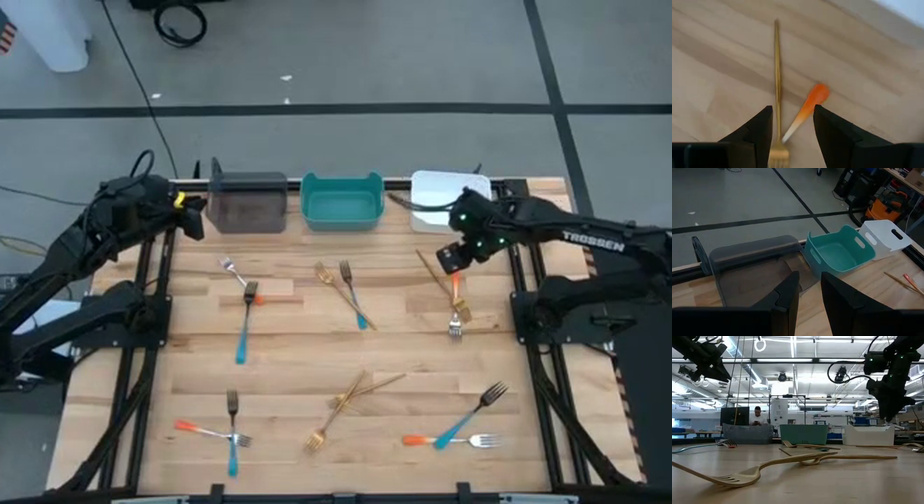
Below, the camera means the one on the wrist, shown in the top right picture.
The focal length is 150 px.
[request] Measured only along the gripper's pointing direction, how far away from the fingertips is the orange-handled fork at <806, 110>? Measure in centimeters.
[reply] 7.6
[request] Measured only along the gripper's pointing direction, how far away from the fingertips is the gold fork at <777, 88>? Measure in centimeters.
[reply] 8.9
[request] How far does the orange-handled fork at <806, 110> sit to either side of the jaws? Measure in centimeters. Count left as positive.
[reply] -2.2
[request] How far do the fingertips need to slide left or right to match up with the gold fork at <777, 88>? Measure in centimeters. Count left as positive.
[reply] 1.5
